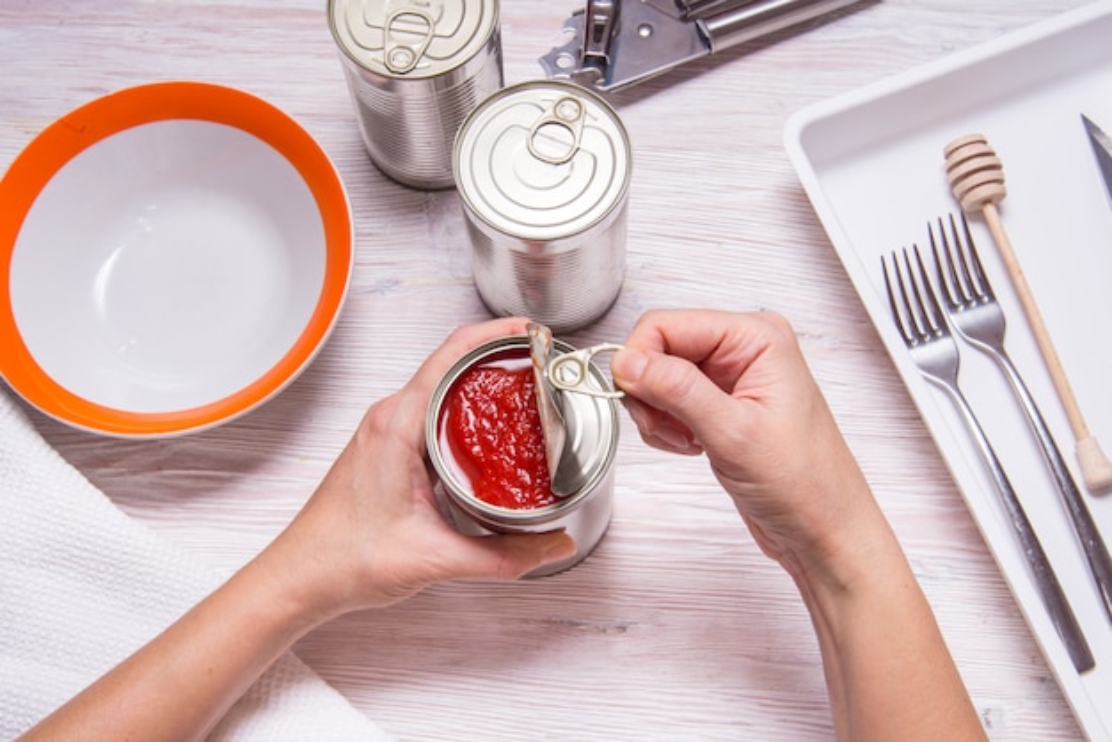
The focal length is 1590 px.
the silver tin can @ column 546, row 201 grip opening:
66 mm
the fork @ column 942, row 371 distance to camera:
703 mm
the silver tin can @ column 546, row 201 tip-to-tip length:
101 mm
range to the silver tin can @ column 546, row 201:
632 mm
